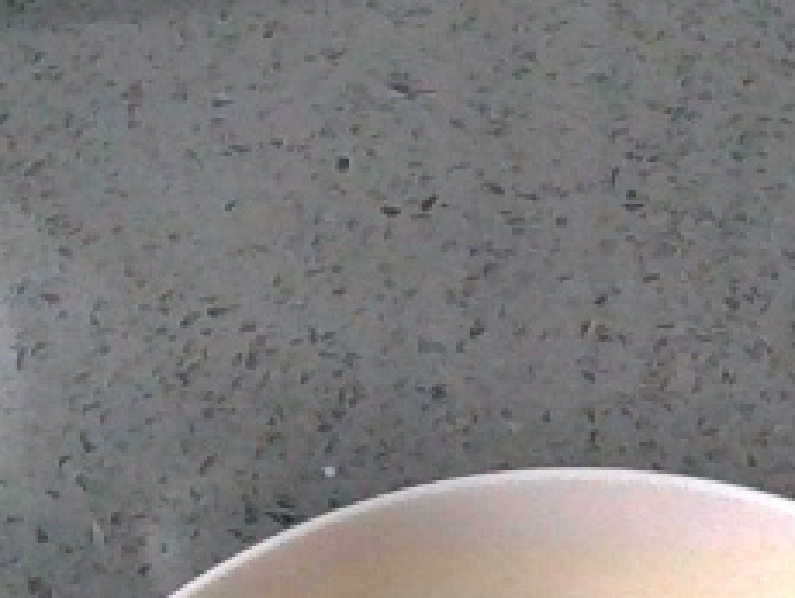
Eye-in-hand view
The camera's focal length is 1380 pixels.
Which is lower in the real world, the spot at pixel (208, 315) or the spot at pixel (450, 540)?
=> the spot at pixel (208, 315)
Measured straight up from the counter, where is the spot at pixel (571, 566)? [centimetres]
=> approx. 4.2 centimetres
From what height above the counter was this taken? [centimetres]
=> approx. 15.9 centimetres
